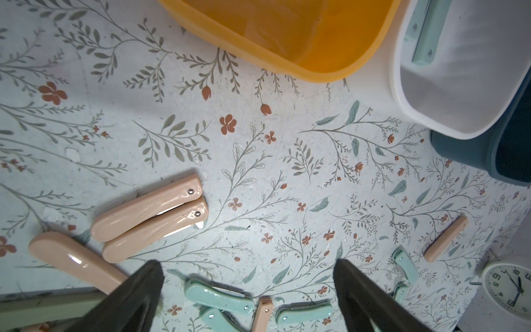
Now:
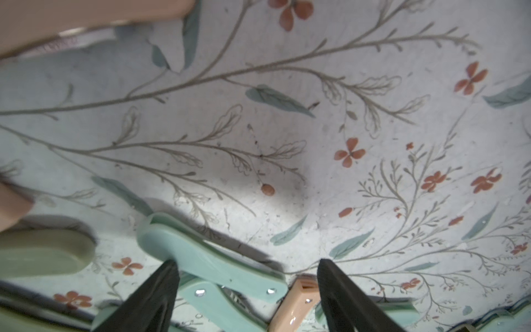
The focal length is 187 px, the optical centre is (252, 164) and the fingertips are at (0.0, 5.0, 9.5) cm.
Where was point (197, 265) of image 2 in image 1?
[210, 300]
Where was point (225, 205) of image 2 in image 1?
[220, 269]
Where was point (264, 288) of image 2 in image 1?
[243, 306]
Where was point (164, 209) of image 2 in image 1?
[194, 276]
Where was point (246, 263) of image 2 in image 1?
[232, 295]
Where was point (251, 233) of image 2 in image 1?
[232, 280]
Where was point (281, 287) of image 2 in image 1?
[251, 304]
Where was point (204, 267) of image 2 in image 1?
[213, 300]
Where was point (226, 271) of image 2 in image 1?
[223, 300]
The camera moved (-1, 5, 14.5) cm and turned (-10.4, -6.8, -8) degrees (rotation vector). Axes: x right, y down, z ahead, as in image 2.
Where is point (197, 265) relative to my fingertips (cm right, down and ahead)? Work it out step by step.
Match in image 1: (210, 300)
Lens distortion: small, but non-square pixels can throw off triangulation
Depth ~ 10.1 cm
Right of the camera ~ -3.0 cm
Down from the camera ~ 5.1 cm
From the fingertips = (right, down, depth) - fingertips = (-3.0, 5.1, 10.1) - (0.0, 5.0, 9.5) = (-3.0, 0.1, 0.6) cm
Would closing now pinch that exact spot? maybe
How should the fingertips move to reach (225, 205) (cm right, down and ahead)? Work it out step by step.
Match in image 1: (220, 269)
Lens distortion: small, but non-square pixels can throw off triangulation
Depth ~ 9.2 cm
Right of the camera = (x - centre x) * depth / focal length = (225 - 252) * 9.2 / 187 = -1.3 cm
Down from the camera = (y - centre y) * depth / focal length = (205 - 164) * 9.2 / 187 = 2.0 cm
From the fingertips = (right, down, depth) - fingertips = (-1.3, 2.0, 9.2) - (0.0, 5.0, 9.5) = (-1.3, -3.0, -0.3) cm
Would closing now pinch that exact spot? no
